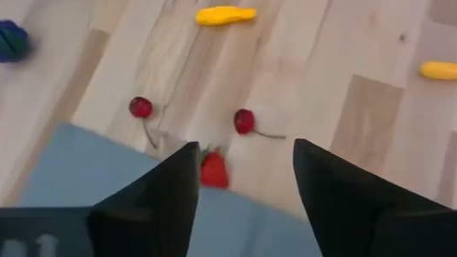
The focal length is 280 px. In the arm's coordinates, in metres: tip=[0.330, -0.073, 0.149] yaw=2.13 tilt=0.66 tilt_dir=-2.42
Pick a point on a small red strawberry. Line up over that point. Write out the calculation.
Small red strawberry: at (214, 168)
Where the gripper would land: (252, 174)
Error right in the image ≈ -0.035 m
Error up in the image ≈ 0.005 m
Image right, in the arm's axes = (cos(yaw), sin(yaw)) = (cos(2.13), sin(2.13)) = (-0.531, 0.848)
Image up, in the arm's axes = (-sin(yaw), cos(yaw)) = (-0.848, -0.531)
Move = error right * image right + error up * image up = -0.035 * (-0.531, 0.848) + 0.005 * (-0.848, -0.531) = (0.014, -0.032) m
New position = tip + move = (0.330, -0.073) + (0.014, -0.032) = (0.344, -0.105) m
Length of the move = sqrt(0.014^2 + (-0.032)^2) = 0.035 m
Lined up before the move (within 0.02 m)? 0.035 >= 0.02, so no
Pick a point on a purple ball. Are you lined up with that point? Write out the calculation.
Purple ball: at (3, 39)
Where the gripper would land: (252, 174)
Error right in the image ≈ -0.265 m
Error up in the image ≈ 0.144 m
Image right, in the arm's axes = (cos(yaw), sin(yaw)) = (cos(2.13), sin(2.13)) = (-0.531, 0.848)
Image up, in the arm's axes = (-sin(yaw), cos(yaw)) = (-0.848, -0.531)
Move = error right * image right + error up * image up = -0.265 * (-0.531, 0.848) + 0.144 * (-0.848, -0.531) = (0.019, -0.301) m
New position = tip + move = (0.330, -0.073) + (0.019, -0.301) = (0.349, -0.374) m
Length of the move = sqrt(0.019^2 + (-0.301)^2) = 0.302 m
Lined up (within 0.02 m)? 0.302 >= 0.02, so no
